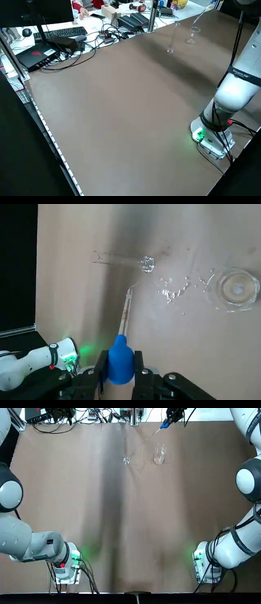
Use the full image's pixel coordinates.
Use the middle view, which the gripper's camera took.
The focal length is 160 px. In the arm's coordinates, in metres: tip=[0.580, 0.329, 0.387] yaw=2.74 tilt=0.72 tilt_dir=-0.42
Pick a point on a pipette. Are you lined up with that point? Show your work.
Pipette: pixel (120, 360)
Where the gripper would land if lowered vertically: (218, 310)
Error right in the image ≈ 0.016 m (as if seen from straight overhead; perspective puts the point's pixel left of the landing spot)
Error up in the image ≈ 0.009 m (as if seen from straight overhead; perspective puts the point's pixel below the landing spot)
Image right, in the arm's axes = (cos(yaw), sin(yaw)) = (cos(2.74), sin(2.74)) = (-0.920, 0.391)
Image up, in the arm's axes = (-sin(yaw), cos(yaw)) = (-0.391, -0.920)
Move = error right · image right + error up · image up = 0.016 · (-0.920, 0.391) + 0.009 · (-0.391, -0.920) = (-0.018, -0.002) m
Goal = tip + move = (0.580, 0.329) + (-0.018, -0.002) = (0.562, 0.327) m
Length of the move = √((-0.018)² + (-0.002)²) = 0.018 m
Lined up (within 0.02 m)? 0.018 < 0.02, so yes
